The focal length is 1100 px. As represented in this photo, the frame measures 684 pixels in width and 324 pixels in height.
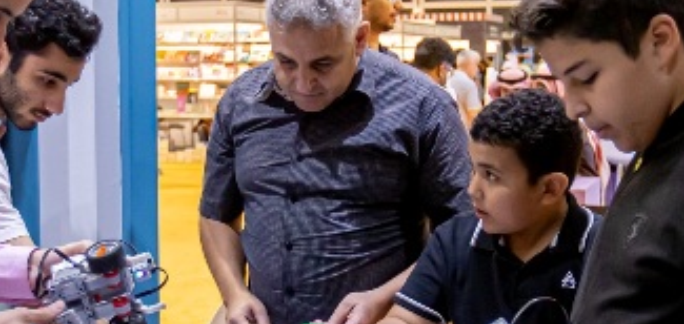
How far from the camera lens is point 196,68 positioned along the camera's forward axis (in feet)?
64.1

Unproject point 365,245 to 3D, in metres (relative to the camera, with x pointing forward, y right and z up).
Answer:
(2.51, 0.05, -0.19)

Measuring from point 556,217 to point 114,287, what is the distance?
0.93 m

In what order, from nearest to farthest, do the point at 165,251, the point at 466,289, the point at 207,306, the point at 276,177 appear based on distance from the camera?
the point at 466,289 → the point at 276,177 → the point at 207,306 → the point at 165,251

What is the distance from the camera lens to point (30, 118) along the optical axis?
2367mm

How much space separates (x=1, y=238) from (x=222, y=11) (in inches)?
671

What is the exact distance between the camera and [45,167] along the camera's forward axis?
2611 millimetres

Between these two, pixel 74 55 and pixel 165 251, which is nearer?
pixel 74 55

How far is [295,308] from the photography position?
8.39 feet

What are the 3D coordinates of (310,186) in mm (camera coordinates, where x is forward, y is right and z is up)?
(2527, -73, -56)

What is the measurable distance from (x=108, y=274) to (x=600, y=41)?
77 centimetres

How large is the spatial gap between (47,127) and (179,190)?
43.8ft

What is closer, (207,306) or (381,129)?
(381,129)

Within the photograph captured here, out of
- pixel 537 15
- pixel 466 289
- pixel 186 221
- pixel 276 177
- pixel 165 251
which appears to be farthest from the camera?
pixel 186 221

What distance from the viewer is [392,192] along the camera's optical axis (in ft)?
8.24

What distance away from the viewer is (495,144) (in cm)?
213

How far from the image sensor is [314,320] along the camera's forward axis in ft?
8.30

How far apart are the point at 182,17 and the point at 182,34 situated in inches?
12.5

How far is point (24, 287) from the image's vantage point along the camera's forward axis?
192 cm

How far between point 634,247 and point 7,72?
1488 mm

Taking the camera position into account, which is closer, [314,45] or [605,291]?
[605,291]

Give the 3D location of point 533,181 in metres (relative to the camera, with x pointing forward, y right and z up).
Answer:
(2.12, 0.36, -0.04)

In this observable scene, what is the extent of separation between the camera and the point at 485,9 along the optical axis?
21.6 meters
